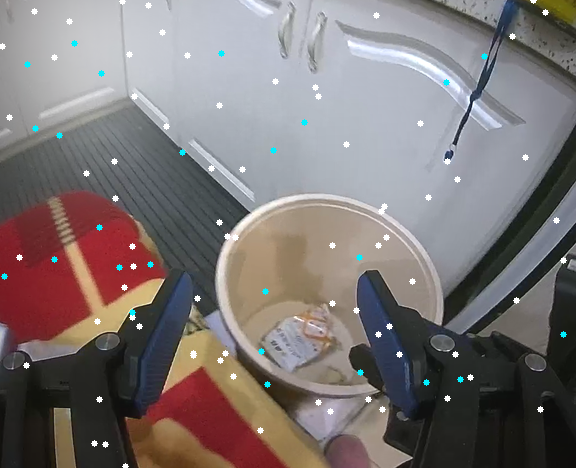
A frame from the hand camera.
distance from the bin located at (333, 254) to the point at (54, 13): 1175 mm
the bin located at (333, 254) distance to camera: 518 mm
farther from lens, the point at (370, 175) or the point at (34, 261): The point at (370, 175)
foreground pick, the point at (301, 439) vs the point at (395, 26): The point at (301, 439)
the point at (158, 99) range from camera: 1032 mm
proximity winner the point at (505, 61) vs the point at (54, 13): The point at (505, 61)
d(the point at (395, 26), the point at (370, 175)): 257 mm
